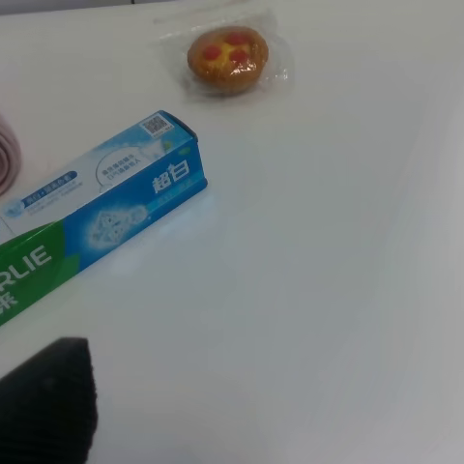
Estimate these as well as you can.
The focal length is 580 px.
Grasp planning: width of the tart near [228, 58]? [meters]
roughly 0.071 m
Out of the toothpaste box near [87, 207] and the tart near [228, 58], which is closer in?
the toothpaste box
